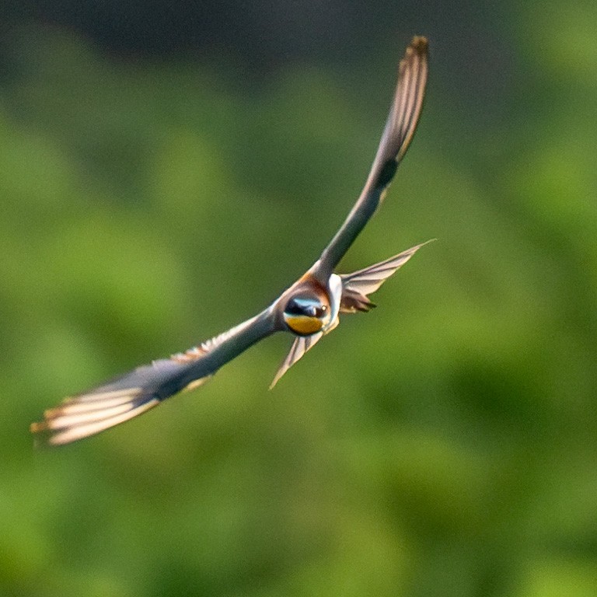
**Question:** the depth at the surface at (326, 318)?
A: 0.65 m
B: 5.36 m
C: 2.66 m
D: 1.31 m
**Answer:** D: 1.31 m

**Question:** The bird at pixel (285, 312) — depth?
A: 0.71 m
B: 1.32 m
C: 0.38 m
**Answer:** B: 1.32 m

**Question:** Along the viewing direction, how far away is the surface at (419, 65)?
A: 3.86 m
B: 6.56 m
C: 1.33 m
D: 2.27 m
**Answer:** C: 1.33 m

